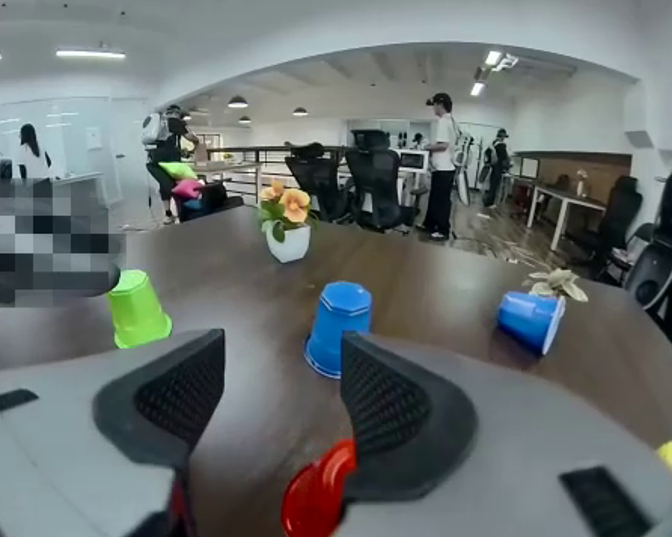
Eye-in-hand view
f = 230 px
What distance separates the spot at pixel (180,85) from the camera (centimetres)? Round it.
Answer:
Roughly 267 centimetres from the viewpoint.
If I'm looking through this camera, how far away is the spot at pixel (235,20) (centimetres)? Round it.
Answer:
I'd estimate 184 centimetres.
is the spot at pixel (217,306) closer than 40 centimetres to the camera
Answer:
yes
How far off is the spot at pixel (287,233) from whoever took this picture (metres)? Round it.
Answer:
Depth: 0.38 metres.
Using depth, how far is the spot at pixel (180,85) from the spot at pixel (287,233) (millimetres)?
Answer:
Best guess: 4825 millimetres.
